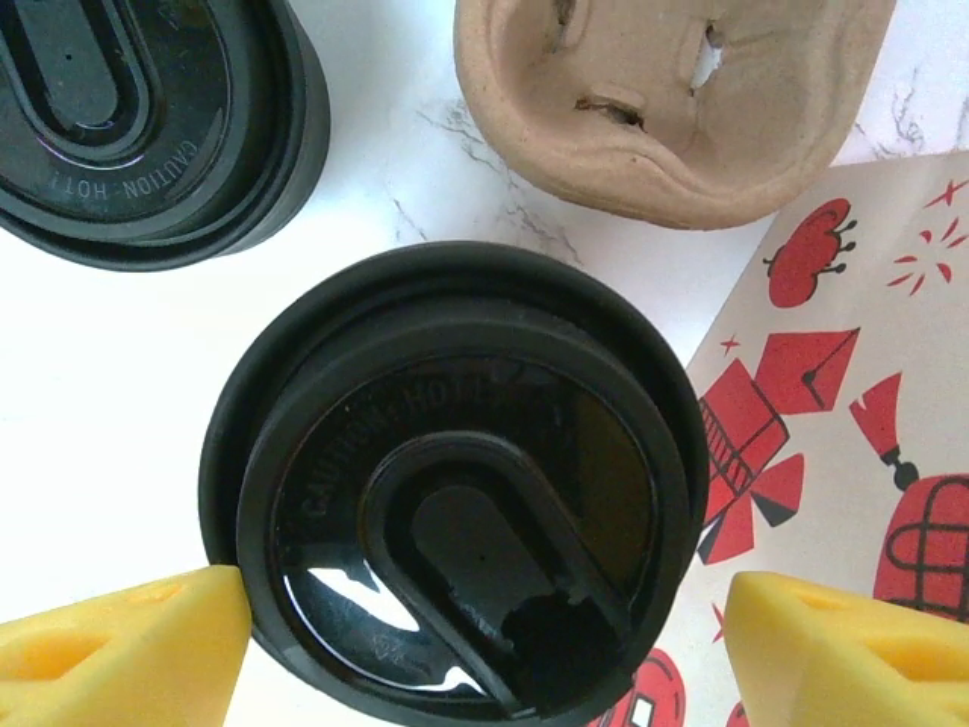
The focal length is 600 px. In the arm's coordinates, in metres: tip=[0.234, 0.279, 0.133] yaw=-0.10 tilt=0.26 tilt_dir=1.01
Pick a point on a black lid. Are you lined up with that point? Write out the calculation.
Black lid: pixel (451, 488)
Spot straight below the gripper: (488, 598)
Offset right in the image: about -0.006 m
Offset up in the image: about 0.020 m
Image right, in the arm's axes = (cos(yaw), sin(yaw)) = (cos(-0.10), sin(-0.10)) = (0.995, -0.100)
Image up, in the arm's axes = (-sin(yaw), cos(yaw)) = (0.100, 0.995)
Move = offset right * image right + offset up * image up = -0.006 * (0.995, -0.100) + 0.020 * (0.100, 0.995) = (-0.004, 0.021) m
Goal = tip + move = (0.234, 0.279) + (-0.004, 0.021) = (0.230, 0.300) m
Length of the move = sqrt((-0.004)^2 + 0.021^2) = 0.021 m
Lined up (within 0.02 m)? 0.021 >= 0.02, so no
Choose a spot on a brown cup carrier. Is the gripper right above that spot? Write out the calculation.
Brown cup carrier: pixel (586, 91)
Spot straight below the gripper: (488, 598)
Offset right in the image: about 0.041 m
Offset up in the image: about 0.100 m
Image right, in the arm's axes = (cos(yaw), sin(yaw)) = (cos(-0.10), sin(-0.10)) = (0.995, -0.100)
Image up, in the arm's axes = (-sin(yaw), cos(yaw)) = (0.100, 0.995)
Move = offset right * image right + offset up * image up = 0.041 * (0.995, -0.100) + 0.100 * (0.100, 0.995) = (0.051, 0.095) m
Goal = tip + move = (0.234, 0.279) + (0.051, 0.095) = (0.285, 0.374) m
Length of the move = sqrt(0.051^2 + 0.095^2) = 0.108 m
Lined up (within 0.02 m)? 0.108 >= 0.02, so no
